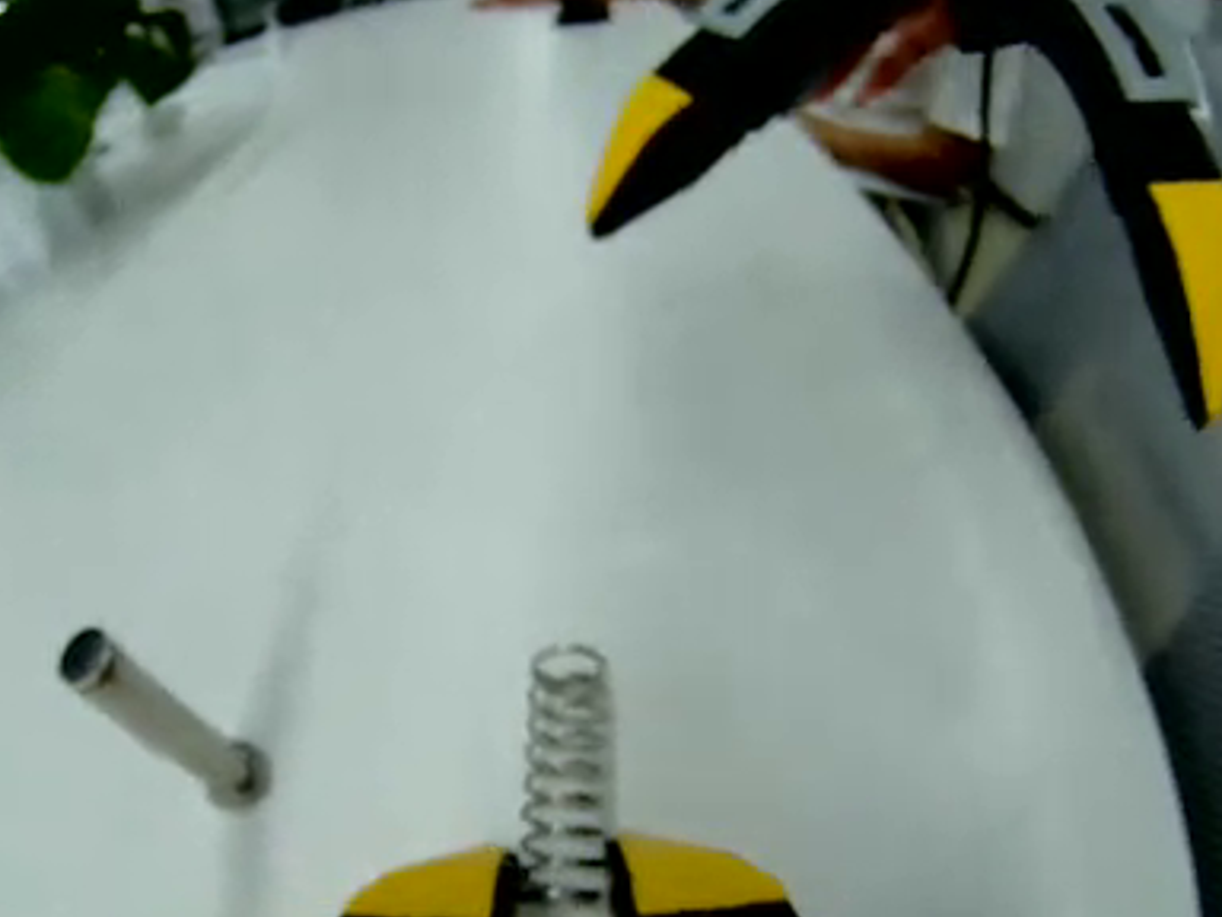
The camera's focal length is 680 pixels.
- Can you tell whether the spring at (568,816) is broader than 0.03 metres? Reply YES or NO.
= NO
